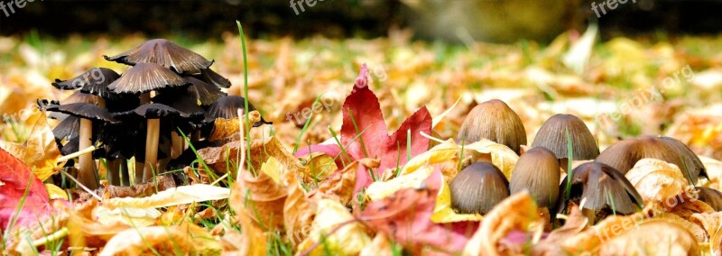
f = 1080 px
the bell-shaped mushroom cap at pixel (163, 57) to the mushroom stem at pixel (86, 158) dist (inches) = 2.7
the bell-shaped mushroom cap at pixel (163, 57) long side (inches) = 2.0
estimated width of the red maple leaf at pixel (374, 134) (inches) = 2.5
depth reading for the bell-shaped mushroom cap at pixel (163, 57) (inches) = 19.4
